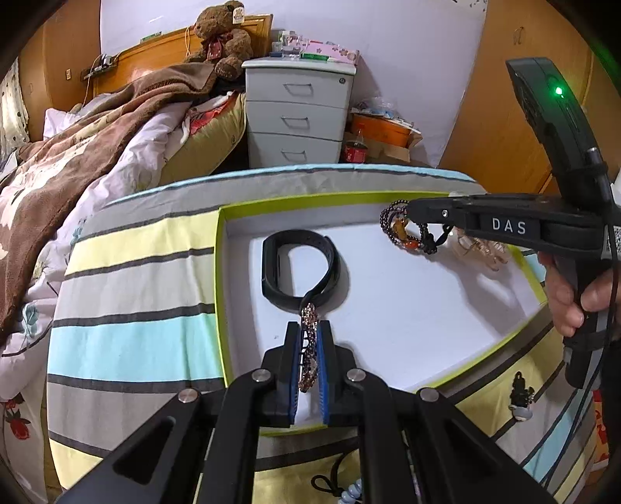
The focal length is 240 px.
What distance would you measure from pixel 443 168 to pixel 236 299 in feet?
4.74

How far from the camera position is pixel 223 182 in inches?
9.33

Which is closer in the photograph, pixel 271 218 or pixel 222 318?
pixel 222 318

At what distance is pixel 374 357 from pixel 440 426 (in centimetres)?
9.1

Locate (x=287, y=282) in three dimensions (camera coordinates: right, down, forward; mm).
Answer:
(-14, 11, 168)

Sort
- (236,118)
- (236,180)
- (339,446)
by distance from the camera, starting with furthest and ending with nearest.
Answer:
(236,118)
(236,180)
(339,446)

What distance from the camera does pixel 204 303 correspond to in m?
0.15

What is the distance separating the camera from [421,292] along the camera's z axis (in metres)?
0.17

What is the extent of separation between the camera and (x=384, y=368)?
13.6 cm

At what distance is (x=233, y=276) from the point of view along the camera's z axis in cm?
16.4

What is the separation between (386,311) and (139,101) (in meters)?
0.96

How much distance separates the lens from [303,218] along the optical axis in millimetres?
192

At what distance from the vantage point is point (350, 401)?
71 millimetres

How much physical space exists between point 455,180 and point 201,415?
1.326 feet

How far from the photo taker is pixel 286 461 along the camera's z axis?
10.0cm

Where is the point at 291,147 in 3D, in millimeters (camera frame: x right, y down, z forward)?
(-63, -488, 884)

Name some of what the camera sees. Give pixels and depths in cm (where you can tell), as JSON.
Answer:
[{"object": "black wristband", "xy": [299, 268], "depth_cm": 17.6}, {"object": "sparkly pink-brown bracelet", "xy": [309, 349]}, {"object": "small black charm", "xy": [520, 396]}, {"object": "grey nightstand", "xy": [299, 113], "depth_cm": 75.7}, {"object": "pale spiral hair tie", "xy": [481, 248]}]

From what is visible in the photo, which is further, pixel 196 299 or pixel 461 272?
pixel 461 272
